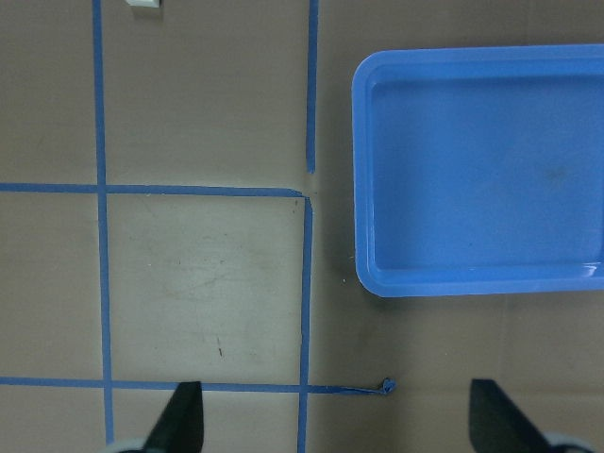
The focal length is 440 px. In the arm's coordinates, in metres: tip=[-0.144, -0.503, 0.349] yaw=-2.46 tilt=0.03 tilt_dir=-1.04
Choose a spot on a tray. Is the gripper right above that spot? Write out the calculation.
Tray: at (478, 142)
Spot straight below the gripper: (315, 252)
Offset right in the image ≈ 0.187 m
Offset up in the image ≈ 0.126 m
Image right, in the arm's axes = (cos(yaw), sin(yaw)) = (cos(-2.46), sin(-2.46)) = (-0.777, -0.630)
Image up, in the arm's axes = (-sin(yaw), cos(yaw)) = (0.630, -0.777)
Move = offset right × image right + offset up × image up = 0.187 × (-0.777, -0.630) + 0.126 × (0.630, -0.777) = (-0.066, -0.216) m
New position = tip + move = (-0.144, -0.503) + (-0.066, -0.216) = (-0.210, -0.719) m
Distance to move = √((-0.066)² + (-0.216)²) = 0.226 m
Lined up (within 0.02 m)? 0.226 ≥ 0.02, so no
